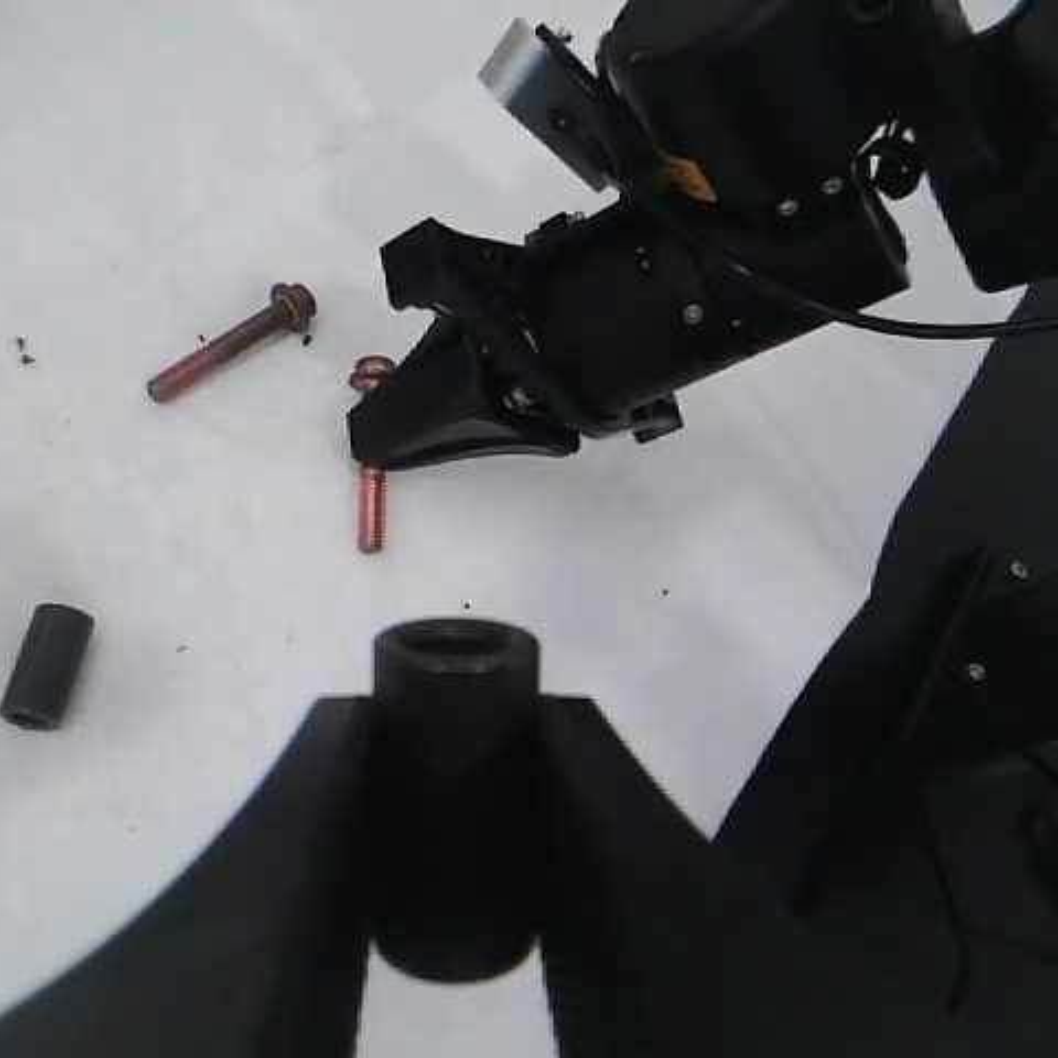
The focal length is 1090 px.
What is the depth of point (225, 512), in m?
0.373
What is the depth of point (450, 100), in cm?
51.4
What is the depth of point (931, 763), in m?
0.442
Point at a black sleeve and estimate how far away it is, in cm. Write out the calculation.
Location: (455, 847)
Endpoints: (454, 618), (454, 984)
Size in the image = 984 - 618 = 366 px
Physical size ≈ 3.6 cm
Depth = focal length * physical size / size in the image = 1090 * 3.6 / 366 = 10.7 cm
